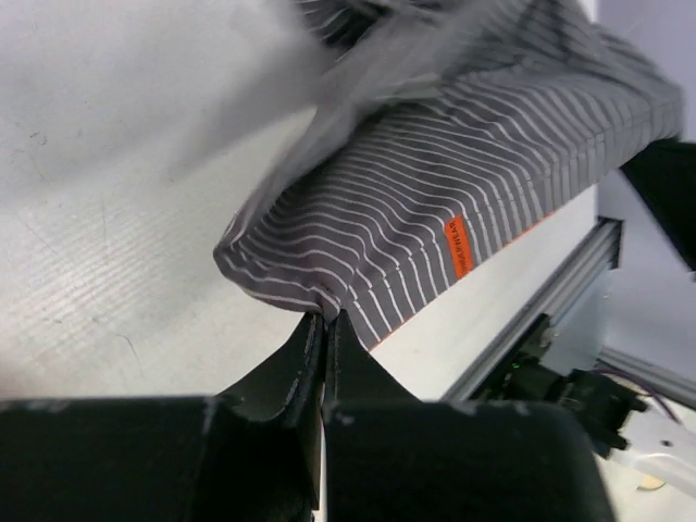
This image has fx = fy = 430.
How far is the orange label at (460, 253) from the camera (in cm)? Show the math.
True span ≈ 2.4 cm
Edge pixels: (452, 220), (466, 273)
Apparent span = √((466 − 452)² + (273 − 220)²) = 55 px
Depth = focal length × true span / apparent span = 430 × 2.4 / 55 = 18.8 cm
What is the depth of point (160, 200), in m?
0.23
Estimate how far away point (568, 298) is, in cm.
64.0
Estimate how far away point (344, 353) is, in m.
0.10
